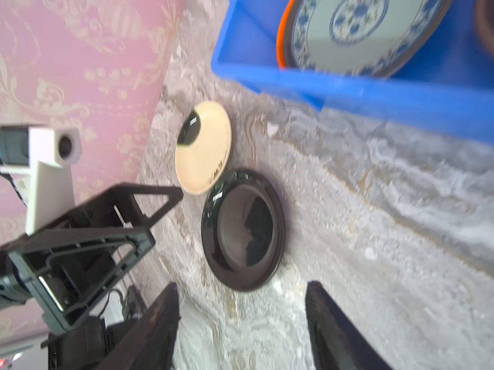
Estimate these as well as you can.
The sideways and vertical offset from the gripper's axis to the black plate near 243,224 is 0.3 cm right and 11.2 cm down.
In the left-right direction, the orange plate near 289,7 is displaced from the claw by 5.6 cm right.
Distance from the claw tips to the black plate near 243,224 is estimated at 21.2 cm.
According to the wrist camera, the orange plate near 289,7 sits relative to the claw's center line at 13.2 cm up.
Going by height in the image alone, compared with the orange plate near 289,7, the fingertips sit lower.
